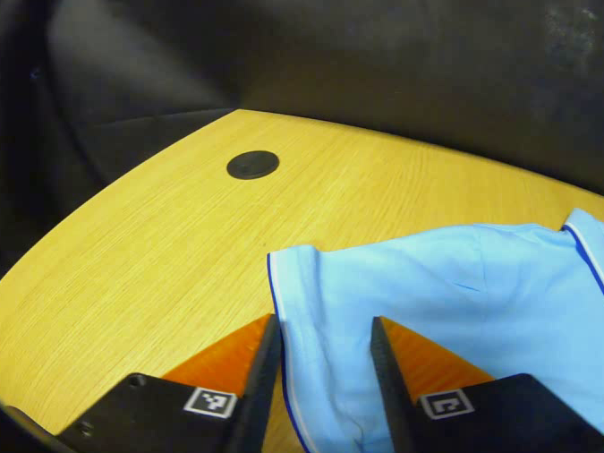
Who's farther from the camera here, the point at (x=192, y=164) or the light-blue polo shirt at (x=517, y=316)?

the point at (x=192, y=164)

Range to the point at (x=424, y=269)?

16.8 cm

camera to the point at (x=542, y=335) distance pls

12.2 cm

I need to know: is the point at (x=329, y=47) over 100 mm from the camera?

yes

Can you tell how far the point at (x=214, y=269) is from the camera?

17.8 cm

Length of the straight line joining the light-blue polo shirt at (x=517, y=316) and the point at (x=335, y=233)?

14.3 cm

